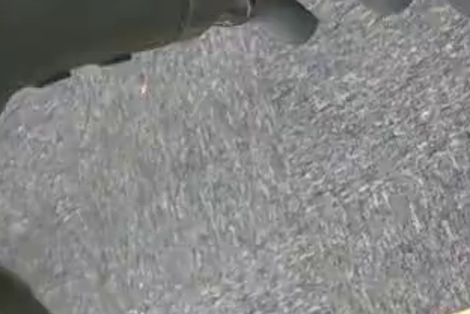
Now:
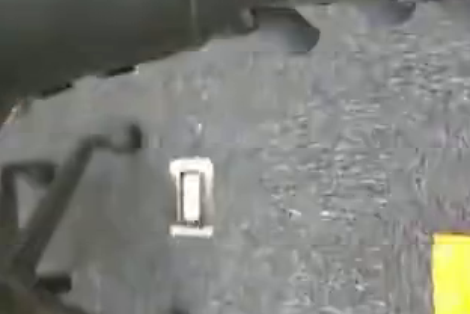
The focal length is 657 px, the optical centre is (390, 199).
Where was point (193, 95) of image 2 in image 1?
[129, 288]
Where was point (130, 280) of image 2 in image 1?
out of view
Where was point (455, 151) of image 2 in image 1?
[382, 252]
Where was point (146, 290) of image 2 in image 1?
out of view
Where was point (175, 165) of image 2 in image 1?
out of view
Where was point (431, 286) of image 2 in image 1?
out of view
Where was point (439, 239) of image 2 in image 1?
out of view
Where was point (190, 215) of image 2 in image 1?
out of view
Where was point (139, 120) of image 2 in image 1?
out of view
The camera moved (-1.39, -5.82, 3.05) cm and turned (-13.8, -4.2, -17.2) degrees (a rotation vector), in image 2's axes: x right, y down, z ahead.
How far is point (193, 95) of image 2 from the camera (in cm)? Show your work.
Same point in image 1: (129, 288)
Lens distortion: small
With the camera's turn undone = (129, 288) rotated by (13.8, 4.2, 17.2) degrees = (190, 58)
Disparity in y = 58 − 95 = -37 px
Pixels from centre = 58 − 199 = -141 px
Depth = (focal length × move down − pixels from centre × move ahead) / disparity = (657 × (-5.82) − (-141) × 3.05) / (-37) = (-3823.74 − (-430.05)) / (-37) = -3393.69 / (-37) = 91.7 cm
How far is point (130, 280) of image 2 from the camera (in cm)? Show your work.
Same point in image 1: out of view, so can't triangulate
Estimated depth ≈ 103.7 cm
